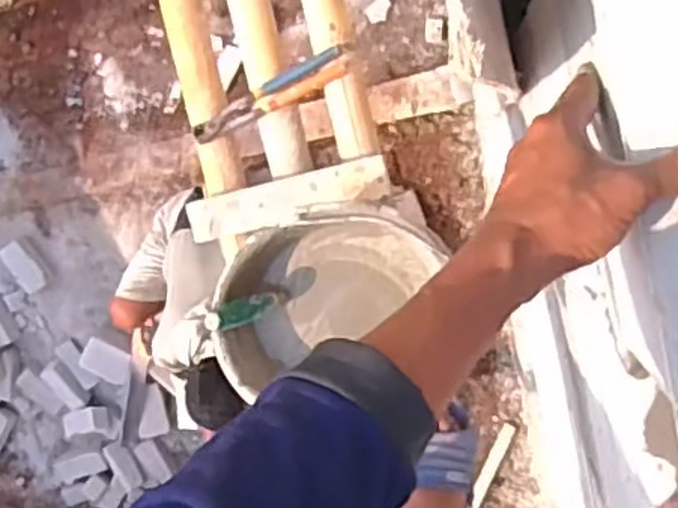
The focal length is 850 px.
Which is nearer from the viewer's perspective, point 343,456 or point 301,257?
point 343,456

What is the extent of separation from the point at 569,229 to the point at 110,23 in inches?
103.25

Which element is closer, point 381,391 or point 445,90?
point 381,391

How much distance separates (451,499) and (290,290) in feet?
1.127

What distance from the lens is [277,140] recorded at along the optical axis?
45.25 inches

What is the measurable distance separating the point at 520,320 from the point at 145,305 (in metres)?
1.256

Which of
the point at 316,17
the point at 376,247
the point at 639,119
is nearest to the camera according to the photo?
the point at 639,119

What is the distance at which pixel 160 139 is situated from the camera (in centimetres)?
290.1

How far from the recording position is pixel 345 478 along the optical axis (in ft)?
1.124

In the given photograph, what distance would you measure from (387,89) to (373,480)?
2.427 meters

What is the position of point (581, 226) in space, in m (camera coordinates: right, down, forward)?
(0.122, -0.014, 0.444)

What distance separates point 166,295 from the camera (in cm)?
257.9

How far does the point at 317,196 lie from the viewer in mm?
1094

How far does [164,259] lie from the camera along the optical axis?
2596 millimetres

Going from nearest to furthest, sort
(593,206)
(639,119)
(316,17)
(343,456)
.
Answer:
(343,456)
(593,206)
(639,119)
(316,17)

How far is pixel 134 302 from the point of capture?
103.59 inches

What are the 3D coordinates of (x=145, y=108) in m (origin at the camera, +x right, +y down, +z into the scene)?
(-0.663, -0.496, 2.880)

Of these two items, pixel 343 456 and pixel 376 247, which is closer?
pixel 343 456

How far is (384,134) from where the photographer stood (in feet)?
9.223

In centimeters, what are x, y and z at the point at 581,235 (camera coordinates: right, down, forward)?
(12.3, -0.9, 44.6)

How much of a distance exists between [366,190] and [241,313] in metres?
0.232

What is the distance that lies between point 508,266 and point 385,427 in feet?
0.389

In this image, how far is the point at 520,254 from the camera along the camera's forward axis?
438mm
